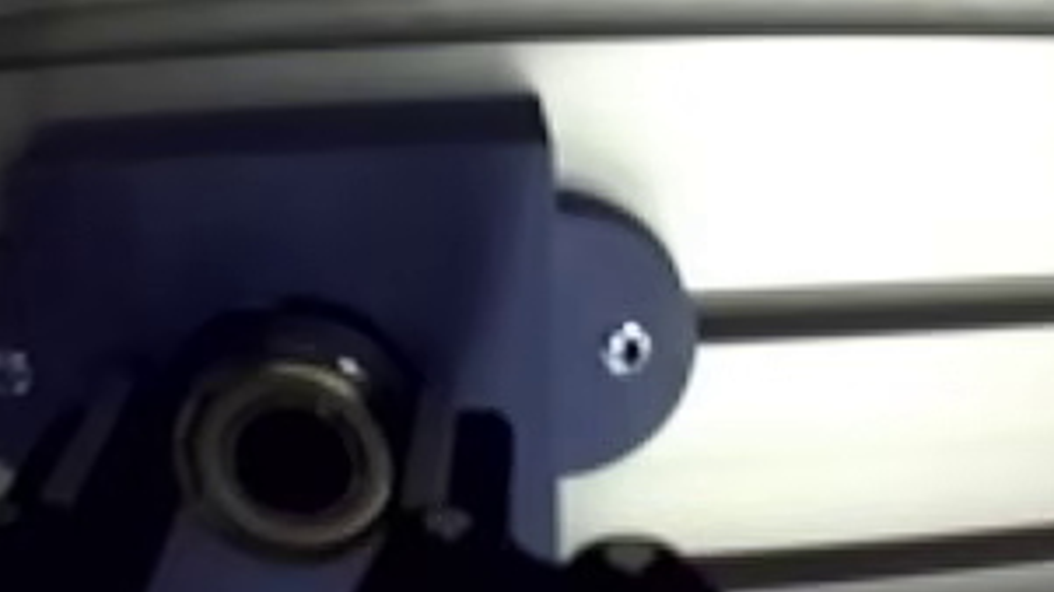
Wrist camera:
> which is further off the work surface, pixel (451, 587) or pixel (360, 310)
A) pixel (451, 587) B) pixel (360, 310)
A)
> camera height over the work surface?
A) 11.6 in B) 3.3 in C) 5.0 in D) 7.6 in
D)
